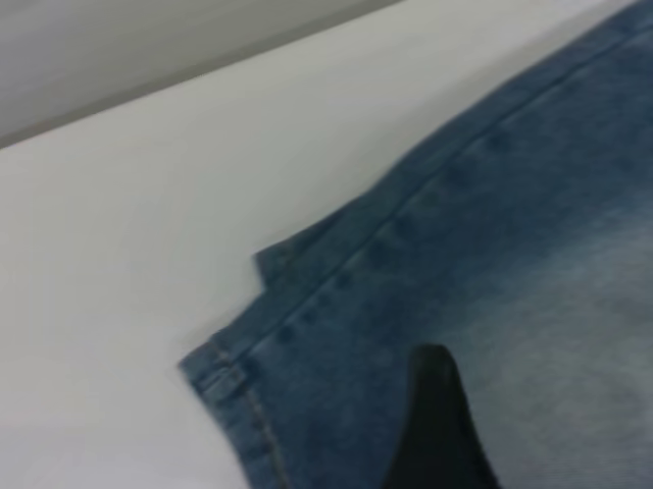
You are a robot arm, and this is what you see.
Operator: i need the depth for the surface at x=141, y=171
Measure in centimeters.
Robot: 32.4 centimeters
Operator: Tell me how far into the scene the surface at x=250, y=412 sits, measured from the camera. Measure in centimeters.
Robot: 28.6 centimeters
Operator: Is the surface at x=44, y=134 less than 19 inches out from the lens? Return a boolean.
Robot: true
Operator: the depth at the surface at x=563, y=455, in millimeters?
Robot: 252 millimeters
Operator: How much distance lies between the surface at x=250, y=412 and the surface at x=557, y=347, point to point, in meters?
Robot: 0.137 meters
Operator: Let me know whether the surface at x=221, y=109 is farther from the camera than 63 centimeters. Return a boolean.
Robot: false
